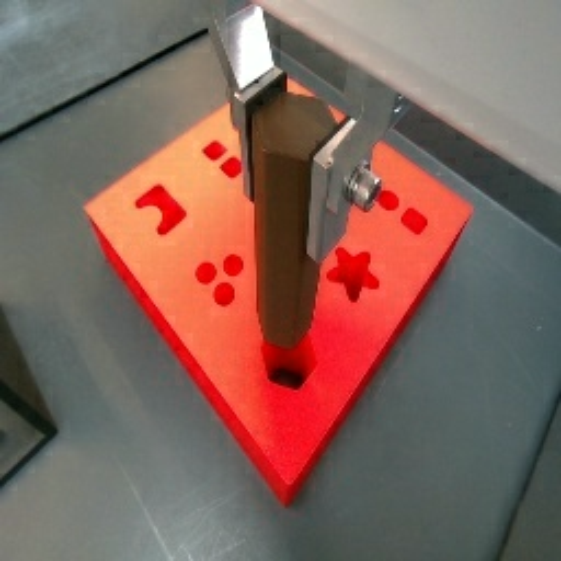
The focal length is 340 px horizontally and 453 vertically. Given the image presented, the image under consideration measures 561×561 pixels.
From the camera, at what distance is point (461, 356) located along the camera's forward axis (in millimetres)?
278

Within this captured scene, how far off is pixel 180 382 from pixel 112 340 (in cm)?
6.5

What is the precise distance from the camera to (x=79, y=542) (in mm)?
214

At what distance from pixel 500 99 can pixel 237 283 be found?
0.647 ft

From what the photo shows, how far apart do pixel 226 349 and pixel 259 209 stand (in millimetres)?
100

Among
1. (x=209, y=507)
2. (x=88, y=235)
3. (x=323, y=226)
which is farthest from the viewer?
(x=88, y=235)

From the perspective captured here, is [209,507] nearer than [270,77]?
No

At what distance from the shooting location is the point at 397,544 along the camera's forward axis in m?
0.217

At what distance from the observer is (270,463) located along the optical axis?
0.633ft

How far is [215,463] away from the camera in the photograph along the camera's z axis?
0.237m

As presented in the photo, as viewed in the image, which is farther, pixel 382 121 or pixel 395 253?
pixel 395 253

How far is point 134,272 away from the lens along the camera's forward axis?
0.247 m

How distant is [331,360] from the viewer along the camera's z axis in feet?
0.721

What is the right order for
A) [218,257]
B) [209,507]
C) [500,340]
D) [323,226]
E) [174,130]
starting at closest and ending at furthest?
[323,226] → [209,507] → [218,257] → [500,340] → [174,130]

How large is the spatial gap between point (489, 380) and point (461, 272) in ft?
0.264

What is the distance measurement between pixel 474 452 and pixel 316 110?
8.71 inches

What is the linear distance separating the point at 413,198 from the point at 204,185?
176 millimetres

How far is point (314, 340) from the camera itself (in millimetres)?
226

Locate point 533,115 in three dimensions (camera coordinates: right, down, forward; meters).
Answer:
(0.044, -0.021, 0.058)

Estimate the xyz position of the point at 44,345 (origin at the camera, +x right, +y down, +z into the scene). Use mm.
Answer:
(-186, 39, 275)

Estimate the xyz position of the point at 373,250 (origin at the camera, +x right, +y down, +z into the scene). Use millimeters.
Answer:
(76, -17, 262)

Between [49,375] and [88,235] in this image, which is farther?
[88,235]

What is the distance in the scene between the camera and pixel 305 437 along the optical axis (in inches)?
7.78
